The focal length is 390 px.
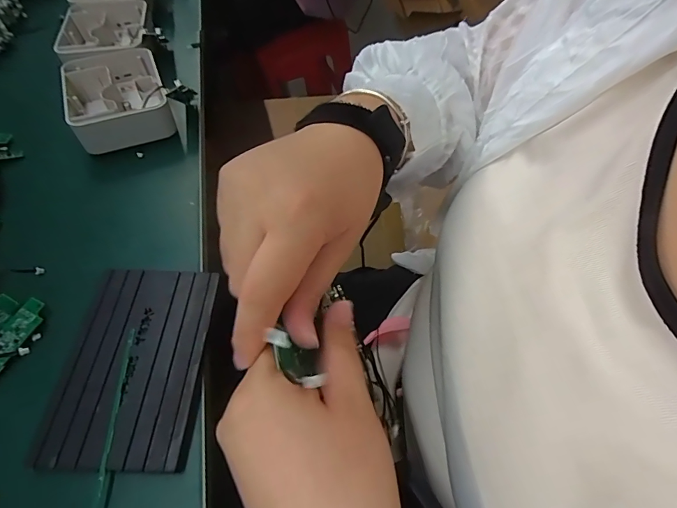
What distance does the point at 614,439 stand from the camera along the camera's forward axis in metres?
0.14

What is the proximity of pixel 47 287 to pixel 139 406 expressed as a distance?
0.476 feet

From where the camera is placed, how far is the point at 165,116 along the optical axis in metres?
0.42

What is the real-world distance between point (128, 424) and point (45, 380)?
0.08 metres

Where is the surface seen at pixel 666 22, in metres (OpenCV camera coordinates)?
(0.142, -0.100, 0.170)

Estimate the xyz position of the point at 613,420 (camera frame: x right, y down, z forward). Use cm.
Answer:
(10.3, 6.2, 14.8)

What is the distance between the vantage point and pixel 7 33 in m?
0.53

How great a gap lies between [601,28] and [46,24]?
28.33 inches

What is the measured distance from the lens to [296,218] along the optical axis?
0.17m

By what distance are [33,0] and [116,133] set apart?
1.204 ft

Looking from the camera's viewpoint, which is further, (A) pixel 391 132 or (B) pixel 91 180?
(B) pixel 91 180

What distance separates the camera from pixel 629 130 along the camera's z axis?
0.18 meters

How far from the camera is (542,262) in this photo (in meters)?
0.20

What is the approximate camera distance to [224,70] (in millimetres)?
1083

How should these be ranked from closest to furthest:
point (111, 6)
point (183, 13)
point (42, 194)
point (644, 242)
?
1. point (644, 242)
2. point (42, 194)
3. point (111, 6)
4. point (183, 13)

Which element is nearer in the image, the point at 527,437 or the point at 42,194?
the point at 527,437

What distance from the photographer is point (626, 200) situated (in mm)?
174

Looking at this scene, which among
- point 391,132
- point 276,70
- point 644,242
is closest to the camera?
point 644,242

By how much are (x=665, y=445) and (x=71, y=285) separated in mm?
395

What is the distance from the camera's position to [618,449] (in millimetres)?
142

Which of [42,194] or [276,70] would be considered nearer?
[42,194]

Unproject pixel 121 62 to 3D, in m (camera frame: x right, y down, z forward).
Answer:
(-0.258, -0.228, 0.470)

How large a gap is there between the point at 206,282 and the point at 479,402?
0.761 ft
